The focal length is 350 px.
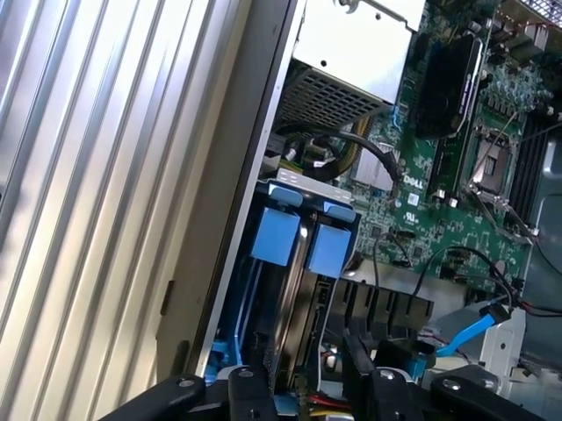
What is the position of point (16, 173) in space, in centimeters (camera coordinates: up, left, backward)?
(3.3, 21.1, -27.3)

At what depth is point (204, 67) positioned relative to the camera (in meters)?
0.321

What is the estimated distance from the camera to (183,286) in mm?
232

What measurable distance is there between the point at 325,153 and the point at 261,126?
0.179 m

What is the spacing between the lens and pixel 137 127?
11.92 inches

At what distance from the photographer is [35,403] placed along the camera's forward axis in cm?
28.2

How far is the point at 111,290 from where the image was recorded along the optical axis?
30.0 cm

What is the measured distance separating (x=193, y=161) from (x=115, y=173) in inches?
2.66

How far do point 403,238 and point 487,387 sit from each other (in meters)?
0.171

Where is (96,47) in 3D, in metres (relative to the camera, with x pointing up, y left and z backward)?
(0.142, 0.156, -0.290)

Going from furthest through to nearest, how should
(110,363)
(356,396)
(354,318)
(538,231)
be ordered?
(538,231) > (110,363) > (354,318) > (356,396)

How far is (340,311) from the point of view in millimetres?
261

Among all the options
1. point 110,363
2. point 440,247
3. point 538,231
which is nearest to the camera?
point 110,363

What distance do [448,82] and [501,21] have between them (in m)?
0.150

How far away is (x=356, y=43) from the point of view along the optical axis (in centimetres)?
17.9

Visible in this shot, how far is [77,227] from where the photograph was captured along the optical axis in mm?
289

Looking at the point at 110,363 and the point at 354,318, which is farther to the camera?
the point at 110,363

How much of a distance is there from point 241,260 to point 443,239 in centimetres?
28.1

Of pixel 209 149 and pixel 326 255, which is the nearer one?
pixel 326 255

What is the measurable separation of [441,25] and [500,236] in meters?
0.259

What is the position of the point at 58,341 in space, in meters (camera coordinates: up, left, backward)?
(-0.107, 0.186, -0.286)

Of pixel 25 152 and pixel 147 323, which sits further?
pixel 147 323

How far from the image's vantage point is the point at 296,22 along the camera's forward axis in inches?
6.42
